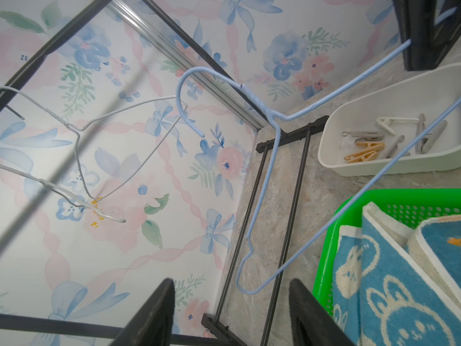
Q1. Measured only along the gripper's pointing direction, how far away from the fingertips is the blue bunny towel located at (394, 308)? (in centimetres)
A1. Approximately 4.8 centimetres.

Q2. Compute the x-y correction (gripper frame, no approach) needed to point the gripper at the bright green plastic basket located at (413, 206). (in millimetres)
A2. The gripper should go 232 millimetres right and 59 millimetres down.

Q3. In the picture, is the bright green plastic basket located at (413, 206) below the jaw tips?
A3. No.

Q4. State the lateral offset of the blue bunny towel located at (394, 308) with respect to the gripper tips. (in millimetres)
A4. 150 millimetres right, approximately.

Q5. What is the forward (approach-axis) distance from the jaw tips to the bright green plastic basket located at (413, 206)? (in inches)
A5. Looks like 5.8 inches.

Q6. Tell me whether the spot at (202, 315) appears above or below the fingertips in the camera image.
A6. The spot at (202, 315) appears below the fingertips in the camera image.

